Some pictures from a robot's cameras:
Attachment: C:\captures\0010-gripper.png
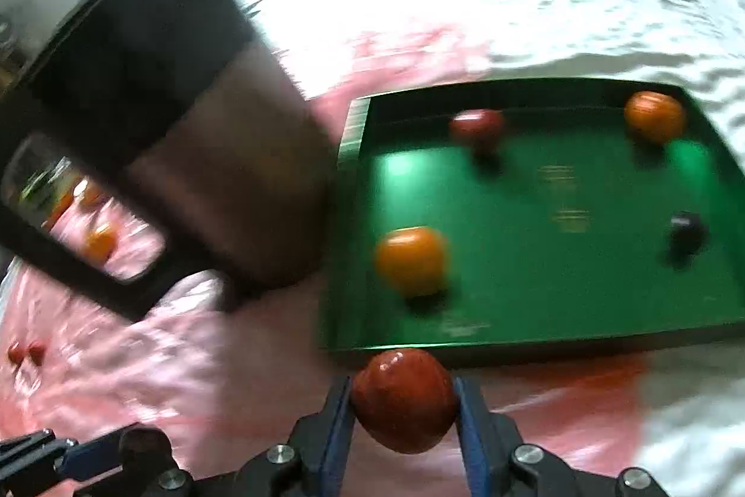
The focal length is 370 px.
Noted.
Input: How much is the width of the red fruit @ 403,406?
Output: I'd put it at 3.4 cm.
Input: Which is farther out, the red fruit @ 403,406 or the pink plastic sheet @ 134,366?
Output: The pink plastic sheet is more distant.
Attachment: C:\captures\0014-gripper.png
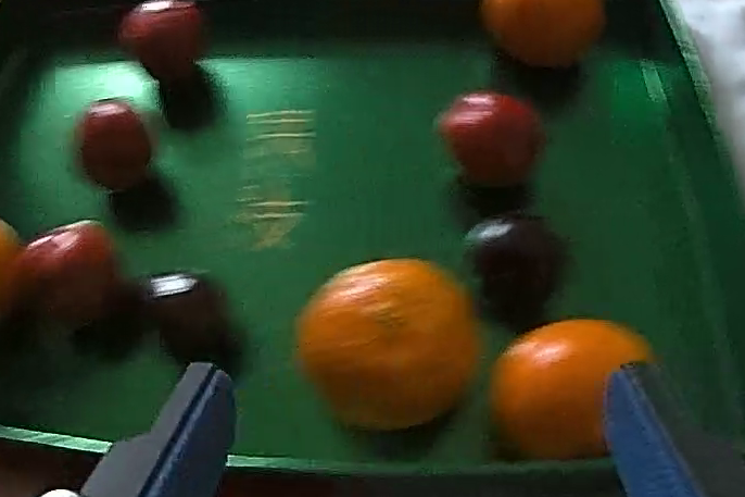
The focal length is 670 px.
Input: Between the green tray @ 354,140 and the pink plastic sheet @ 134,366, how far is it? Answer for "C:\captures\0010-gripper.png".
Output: Around 24.8 cm.
